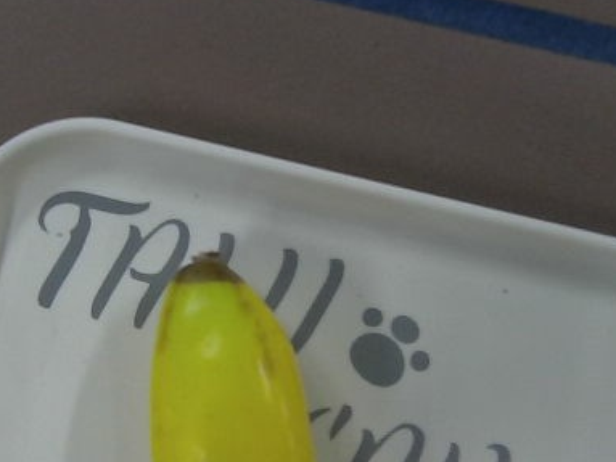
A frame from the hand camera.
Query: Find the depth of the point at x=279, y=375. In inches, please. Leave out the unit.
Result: 6.2
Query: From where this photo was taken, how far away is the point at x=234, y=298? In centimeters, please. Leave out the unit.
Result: 16.0
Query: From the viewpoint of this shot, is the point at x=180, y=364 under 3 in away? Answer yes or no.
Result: No.
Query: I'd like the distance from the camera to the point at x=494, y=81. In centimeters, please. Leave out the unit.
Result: 19.5
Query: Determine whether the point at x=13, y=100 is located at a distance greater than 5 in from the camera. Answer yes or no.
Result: Yes.
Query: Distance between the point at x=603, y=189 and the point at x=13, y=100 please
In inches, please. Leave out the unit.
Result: 6.0
